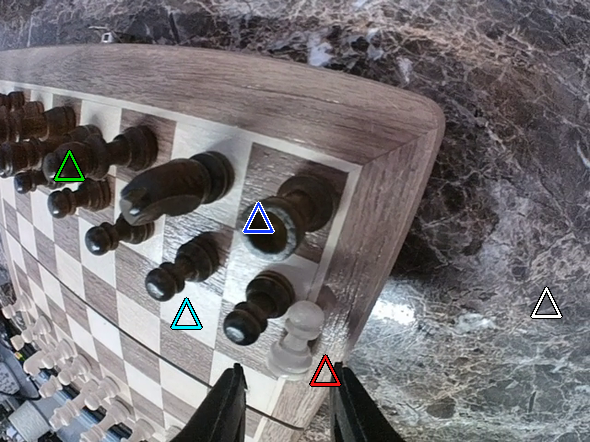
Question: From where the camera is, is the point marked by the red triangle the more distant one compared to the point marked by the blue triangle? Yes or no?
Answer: Yes.

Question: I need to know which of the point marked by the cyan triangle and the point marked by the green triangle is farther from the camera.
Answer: I'd go with the point marked by the cyan triangle.

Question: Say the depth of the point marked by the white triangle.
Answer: Roughly 9.5cm.

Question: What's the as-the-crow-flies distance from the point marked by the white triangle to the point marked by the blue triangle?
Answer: Close to 12.0cm.

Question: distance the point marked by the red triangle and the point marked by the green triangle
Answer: Just about 11.2cm.

